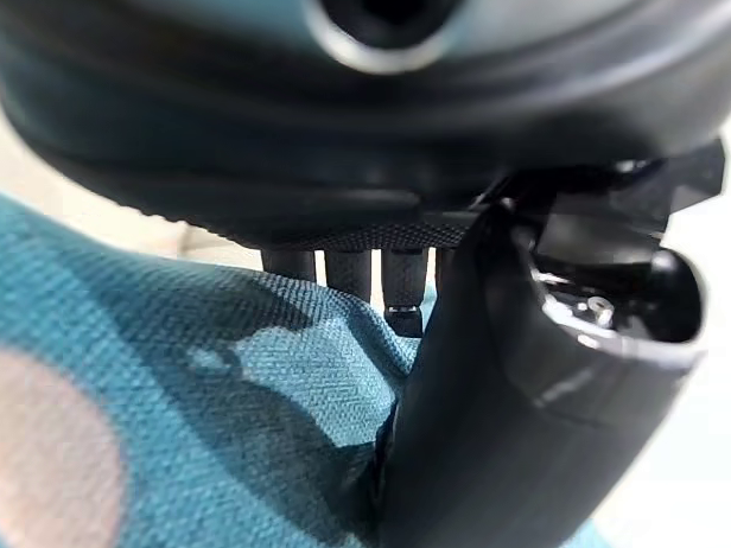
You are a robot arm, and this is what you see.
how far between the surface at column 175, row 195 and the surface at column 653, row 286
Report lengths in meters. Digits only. 0.087
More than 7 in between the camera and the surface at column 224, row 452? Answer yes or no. no
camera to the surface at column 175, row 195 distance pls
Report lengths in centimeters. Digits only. 6.6
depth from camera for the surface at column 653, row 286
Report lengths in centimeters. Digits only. 6.2
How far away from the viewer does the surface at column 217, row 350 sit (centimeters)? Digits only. 8.9
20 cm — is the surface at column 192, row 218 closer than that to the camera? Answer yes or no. yes
